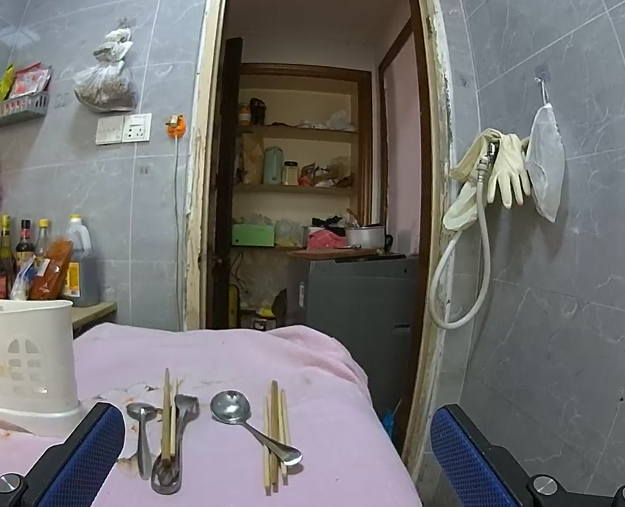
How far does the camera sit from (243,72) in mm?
2169

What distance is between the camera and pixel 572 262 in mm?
637

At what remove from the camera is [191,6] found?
36.37 inches

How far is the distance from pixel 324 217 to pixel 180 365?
1922mm

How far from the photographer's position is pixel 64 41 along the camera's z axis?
2.840ft

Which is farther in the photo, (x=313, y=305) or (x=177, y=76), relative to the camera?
(x=313, y=305)

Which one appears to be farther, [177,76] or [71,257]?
[177,76]

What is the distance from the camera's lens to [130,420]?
0.313 m

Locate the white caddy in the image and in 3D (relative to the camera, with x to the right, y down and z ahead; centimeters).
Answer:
[10, 360], at (-28.4, 9.2, 24.6)

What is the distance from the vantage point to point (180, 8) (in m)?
0.918

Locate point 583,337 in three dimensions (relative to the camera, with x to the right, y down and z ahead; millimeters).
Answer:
(559, 145, 580)

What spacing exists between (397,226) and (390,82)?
2.881 ft

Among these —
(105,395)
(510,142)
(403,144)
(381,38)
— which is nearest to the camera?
(105,395)

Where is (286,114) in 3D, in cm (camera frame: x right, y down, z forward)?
(-15.2, -93.1, 231.5)

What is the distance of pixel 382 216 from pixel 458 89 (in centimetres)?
117.1

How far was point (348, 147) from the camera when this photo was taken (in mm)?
2385

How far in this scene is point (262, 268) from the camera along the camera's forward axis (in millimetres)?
2299

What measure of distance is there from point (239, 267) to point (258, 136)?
864 millimetres
